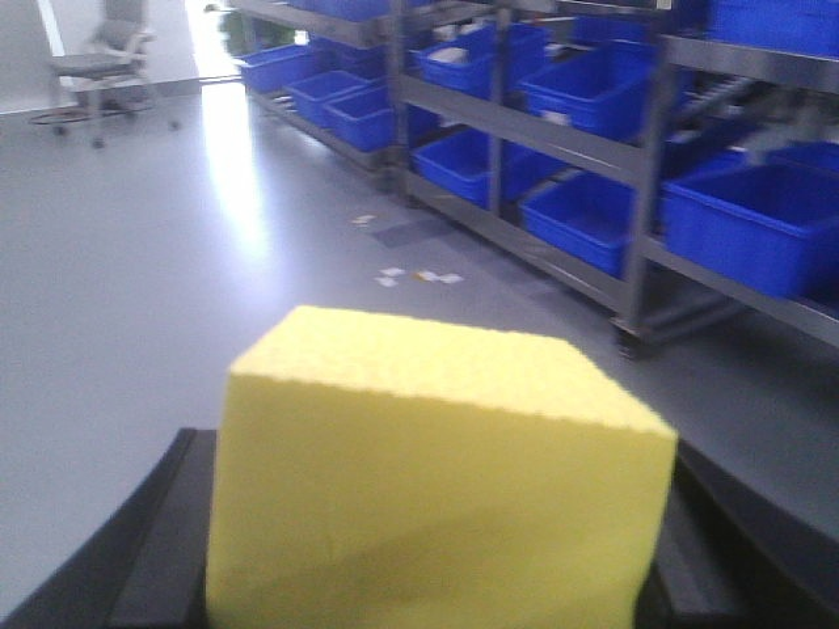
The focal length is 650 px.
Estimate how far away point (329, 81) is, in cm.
351.4
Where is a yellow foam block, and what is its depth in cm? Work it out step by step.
Location: (424, 475)
Opposite edges: (216, 463), (664, 503)
Size in the image = sqrt((664 - 216)^2 + (503 - 463)^2) = 450 px
True size: about 5.6 cm
Distance from the camera = focal length * true size / size in the image = 650 * 5.6 / 450 = 8.1 cm
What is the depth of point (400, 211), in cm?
288.4
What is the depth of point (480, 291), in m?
2.255
